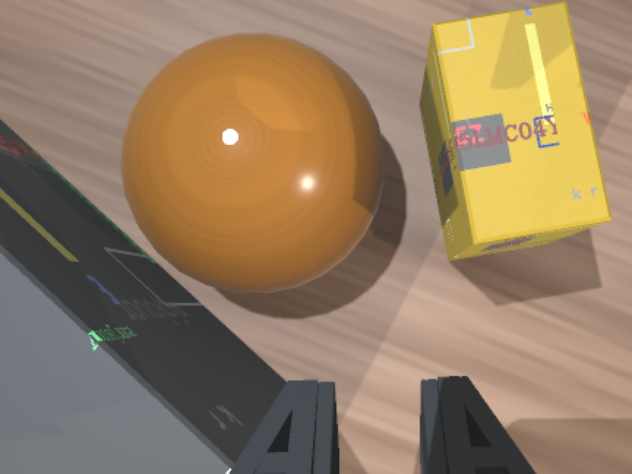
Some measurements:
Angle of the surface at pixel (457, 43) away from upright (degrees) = 90 deg
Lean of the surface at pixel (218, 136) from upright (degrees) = 82 deg
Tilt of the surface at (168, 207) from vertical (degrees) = 53 deg
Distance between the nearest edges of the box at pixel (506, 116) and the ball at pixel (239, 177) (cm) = 1.4 cm
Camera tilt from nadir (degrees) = 7 deg
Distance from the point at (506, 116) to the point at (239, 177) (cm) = 5.9 cm
